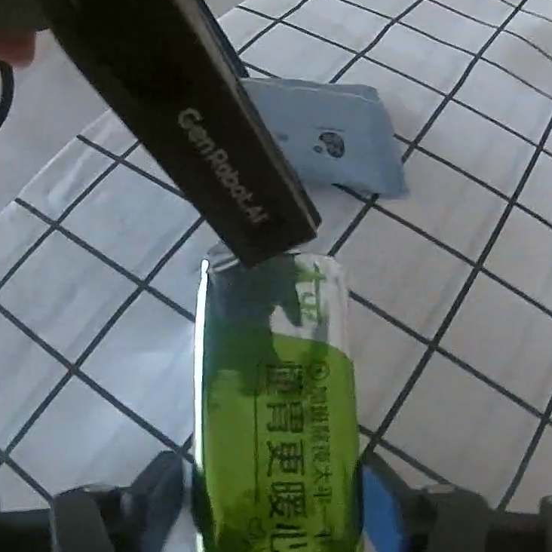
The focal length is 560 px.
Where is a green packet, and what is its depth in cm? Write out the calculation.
Location: (276, 424)
Opposite edges: (194, 442), (358, 435)
Size in pixels = √((358 - 194)² + (442 - 435)²) = 164 px
Actual size ≈ 4.5 cm
Distance from the camera = focal length × actual size / size in pixels = 560 × 4.5 / 164 = 15.4 cm
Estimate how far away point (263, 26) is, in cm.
25.2
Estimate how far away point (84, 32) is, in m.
0.077
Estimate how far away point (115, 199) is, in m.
0.209
